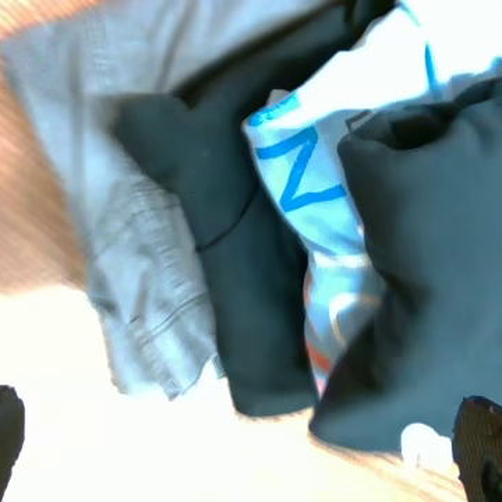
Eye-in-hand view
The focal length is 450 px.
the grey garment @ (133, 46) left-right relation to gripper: left
